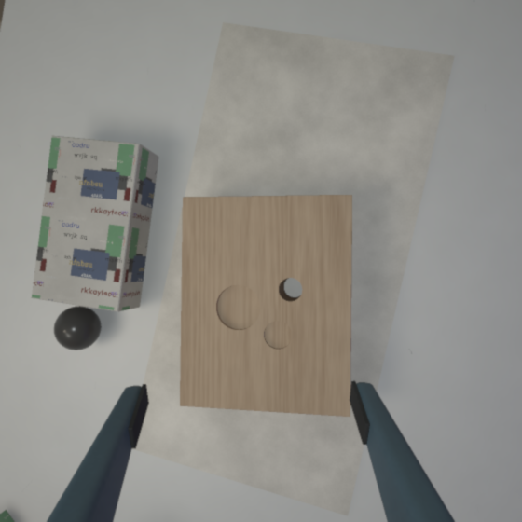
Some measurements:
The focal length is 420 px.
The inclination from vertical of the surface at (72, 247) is 90°.
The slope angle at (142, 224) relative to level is 90°.
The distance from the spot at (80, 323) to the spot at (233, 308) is 0.149 metres.
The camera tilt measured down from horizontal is 81°.
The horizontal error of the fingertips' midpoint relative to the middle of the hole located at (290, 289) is 0.017 metres.
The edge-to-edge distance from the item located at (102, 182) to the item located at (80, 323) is 0.005 metres.
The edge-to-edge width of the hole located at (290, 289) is 0.020 metres.
